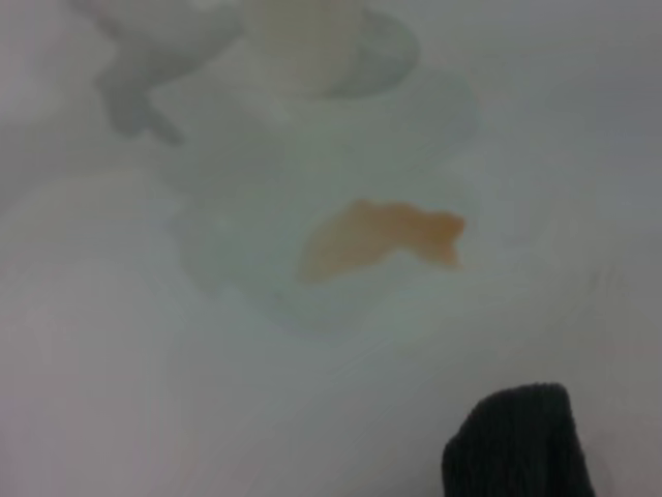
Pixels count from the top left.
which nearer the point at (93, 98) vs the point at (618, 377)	the point at (618, 377)
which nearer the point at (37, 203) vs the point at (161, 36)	the point at (37, 203)
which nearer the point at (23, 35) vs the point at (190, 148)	the point at (190, 148)
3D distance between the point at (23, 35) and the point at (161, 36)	85 mm
